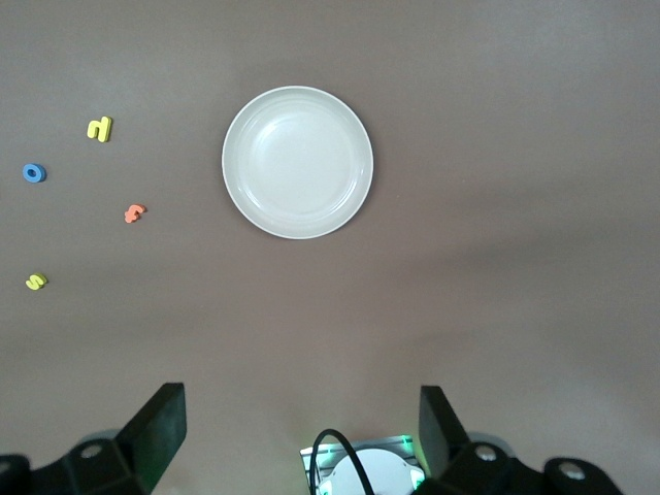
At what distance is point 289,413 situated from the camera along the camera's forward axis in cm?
67.3

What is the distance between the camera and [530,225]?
577 mm

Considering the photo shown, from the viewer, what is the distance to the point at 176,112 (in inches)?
20.69

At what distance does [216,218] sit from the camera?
1.869 feet

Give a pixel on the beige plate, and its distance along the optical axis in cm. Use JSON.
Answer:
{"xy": [297, 161], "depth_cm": 54.2}

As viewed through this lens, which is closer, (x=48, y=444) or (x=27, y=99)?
(x=27, y=99)

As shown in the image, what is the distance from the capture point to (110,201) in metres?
0.561

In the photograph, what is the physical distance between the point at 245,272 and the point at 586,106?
20.62 inches

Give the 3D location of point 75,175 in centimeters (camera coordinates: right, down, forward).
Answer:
(-35.6, -10.2, 54.9)

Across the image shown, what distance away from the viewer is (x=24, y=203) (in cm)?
56.0

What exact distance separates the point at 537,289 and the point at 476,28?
0.381 m

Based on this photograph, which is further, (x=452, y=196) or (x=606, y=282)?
(x=606, y=282)

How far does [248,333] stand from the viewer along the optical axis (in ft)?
2.054

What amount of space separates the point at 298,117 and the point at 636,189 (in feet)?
1.600

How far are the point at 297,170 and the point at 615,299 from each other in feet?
1.726

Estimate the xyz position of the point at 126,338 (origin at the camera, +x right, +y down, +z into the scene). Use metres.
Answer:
(-0.326, 0.142, 0.627)

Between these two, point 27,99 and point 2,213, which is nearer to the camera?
point 27,99

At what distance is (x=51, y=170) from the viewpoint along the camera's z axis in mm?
546
